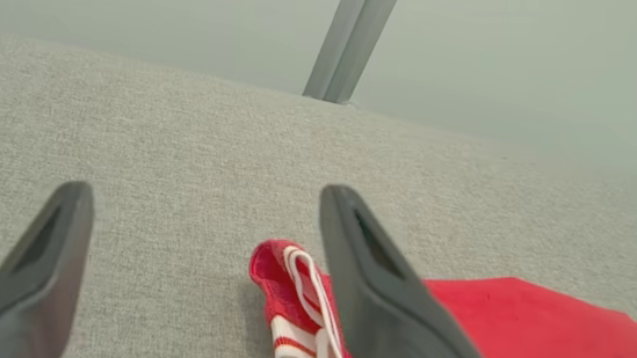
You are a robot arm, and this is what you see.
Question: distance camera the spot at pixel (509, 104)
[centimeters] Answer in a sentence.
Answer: From the lens, the spot at pixel (509, 104) is about 89.7 cm away.

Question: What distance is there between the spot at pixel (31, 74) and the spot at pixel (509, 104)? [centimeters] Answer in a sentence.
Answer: The Euclidean distance from the spot at pixel (31, 74) to the spot at pixel (509, 104) measures 72.0 cm.

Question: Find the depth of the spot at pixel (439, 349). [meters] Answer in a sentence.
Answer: In camera coordinates, the spot at pixel (439, 349) has a depth of 0.075 m.

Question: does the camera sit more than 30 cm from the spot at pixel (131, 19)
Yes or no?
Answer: Yes

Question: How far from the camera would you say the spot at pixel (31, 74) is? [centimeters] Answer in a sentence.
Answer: Along the camera's viewing axis, the spot at pixel (31, 74) is 33.8 cm out.

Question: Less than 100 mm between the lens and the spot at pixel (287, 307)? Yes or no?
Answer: No

